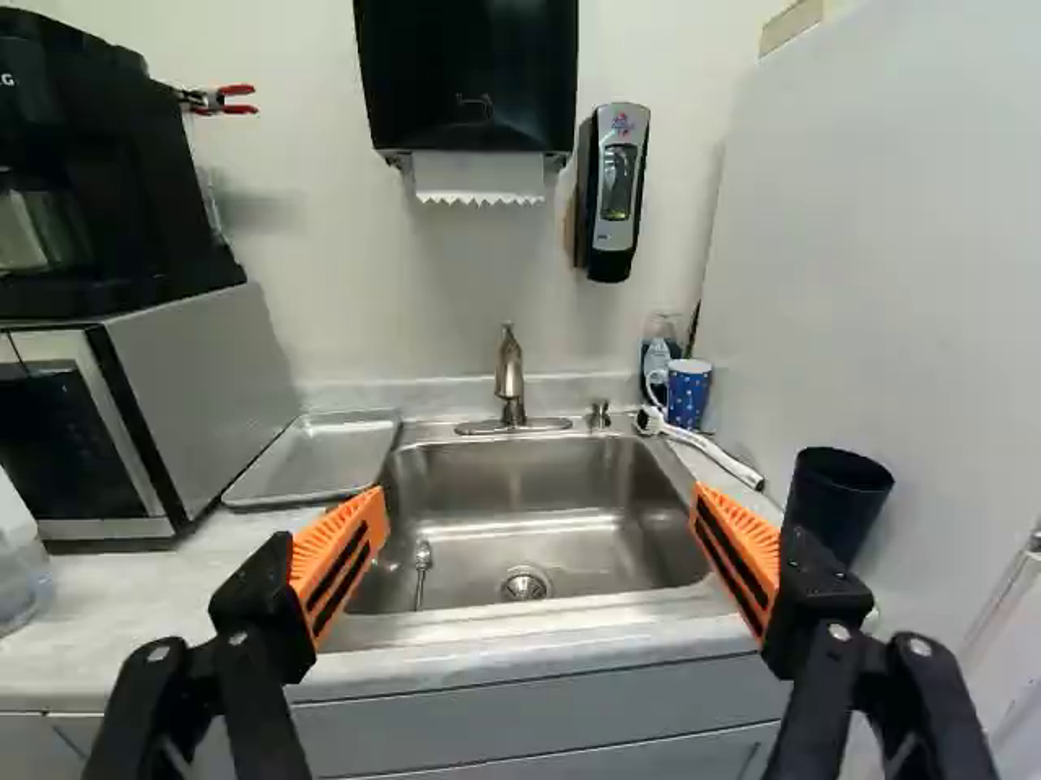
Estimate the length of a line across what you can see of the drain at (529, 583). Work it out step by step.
True span ≈ 8.5 cm
Opposite edges: (503, 583), (547, 583)
Span in pixels = 547 − 503 = 44 px
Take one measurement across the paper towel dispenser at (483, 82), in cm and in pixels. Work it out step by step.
True span ≈ 28.8 cm
Opposite edges: (363, 82), (576, 82)
Span in pixels = 576 − 363 = 213 px
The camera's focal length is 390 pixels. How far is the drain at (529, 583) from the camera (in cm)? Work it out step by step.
Depth = focal length × true span / span in pixels = 390 × 8.5 / 44 = 75.3 cm
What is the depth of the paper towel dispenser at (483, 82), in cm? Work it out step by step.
Depth = focal length × true span / span in pixels = 390 × 28.8 / 213 = 52.7 cm
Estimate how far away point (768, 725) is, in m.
0.53
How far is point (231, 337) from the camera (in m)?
0.69
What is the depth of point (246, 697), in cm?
8.9
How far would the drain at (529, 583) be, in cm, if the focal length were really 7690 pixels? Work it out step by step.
Depth = focal length × true span / span in pixels = 7690 × 8.5 / 44 = 1485.6 cm
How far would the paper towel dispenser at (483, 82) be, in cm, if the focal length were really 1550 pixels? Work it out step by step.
Depth = focal length × true span / span in pixels = 1550 × 28.8 / 213 = 209.6 cm
